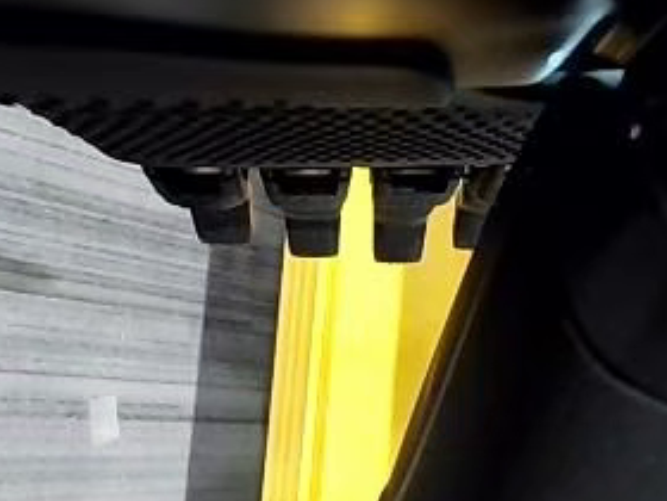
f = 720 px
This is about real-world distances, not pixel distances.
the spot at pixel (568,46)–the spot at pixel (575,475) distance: 37 millimeters
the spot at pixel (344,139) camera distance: 92 millimeters
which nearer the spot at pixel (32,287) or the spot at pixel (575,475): the spot at pixel (575,475)
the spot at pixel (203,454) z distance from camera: 682 millimeters
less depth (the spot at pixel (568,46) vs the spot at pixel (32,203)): the spot at pixel (568,46)
